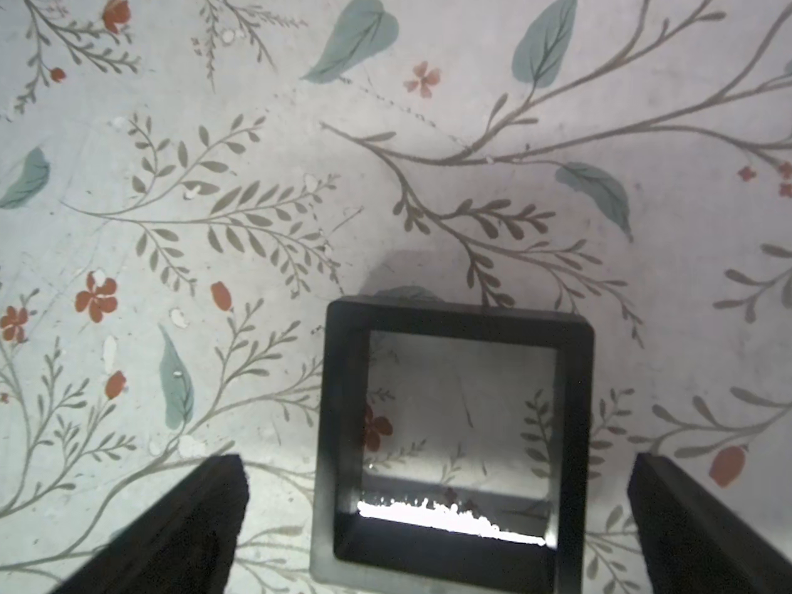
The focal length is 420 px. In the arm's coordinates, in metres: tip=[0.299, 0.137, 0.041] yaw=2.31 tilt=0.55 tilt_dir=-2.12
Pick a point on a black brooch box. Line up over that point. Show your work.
Black brooch box: pixel (454, 447)
Spot straight below the gripper: (457, 427)
Gap right in the image ≈ 0.000 m
Gap up in the image ≈ -0.005 m
Image right, in the arm's axes = (cos(yaw), sin(yaw)) = (cos(2.31), sin(2.31)) = (-0.674, 0.739)
Image up, in the arm's axes = (-sin(yaw), cos(yaw)) = (-0.739, -0.674)
Move = gap right * image right + gap up * image up = 0.000 * (-0.674, 0.739) + (-0.005) * (-0.739, -0.674) = (0.004, 0.003) m
Goal = tip + move = (0.299, 0.137) + (0.004, 0.003) = (0.303, 0.140) m
Length of the move = sqrt(0.004^2 + 0.003^2) = 0.005 m
Lined up to begin with (within 0.02 m)? 0.005 < 0.02, so yes
